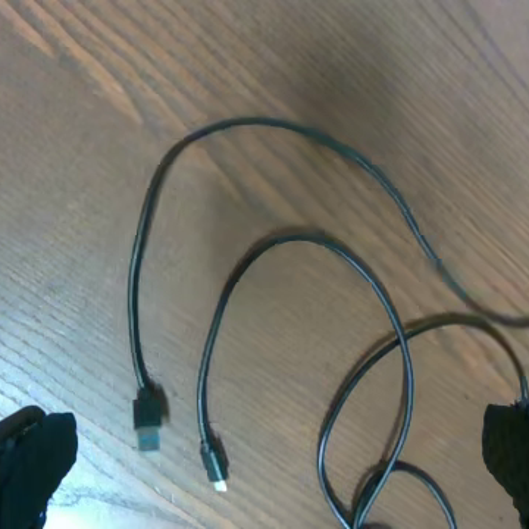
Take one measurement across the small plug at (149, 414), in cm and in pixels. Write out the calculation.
True size ≈ 3.7 cm
Edges: (149, 388), (149, 450)
Size in pixels = 450 - 388 = 62 px
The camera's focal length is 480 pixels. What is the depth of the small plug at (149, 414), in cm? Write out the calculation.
Depth = focal length · true size / size in pixels = 480 · 3.7 / 62 = 28.6 cm
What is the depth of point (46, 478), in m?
0.089
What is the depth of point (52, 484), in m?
0.092
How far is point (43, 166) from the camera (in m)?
0.271
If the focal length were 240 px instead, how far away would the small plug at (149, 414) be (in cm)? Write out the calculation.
Depth = focal length · true size / size in pixels = 240 · 3.7 / 62 = 14.3 cm
